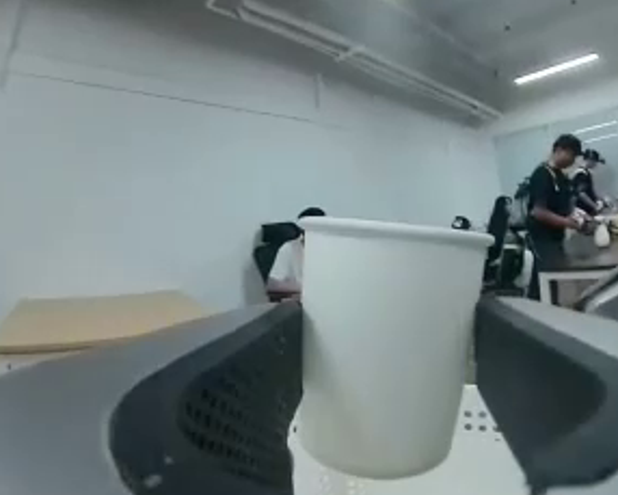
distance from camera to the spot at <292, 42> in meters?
around 2.93 metres
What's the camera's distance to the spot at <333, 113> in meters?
around 3.26 metres
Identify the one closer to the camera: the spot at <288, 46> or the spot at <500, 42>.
the spot at <288, 46>
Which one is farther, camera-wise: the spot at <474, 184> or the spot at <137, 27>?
the spot at <474, 184>
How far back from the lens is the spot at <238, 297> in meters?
around 2.72 metres
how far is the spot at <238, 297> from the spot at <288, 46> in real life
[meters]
around 2.40 metres
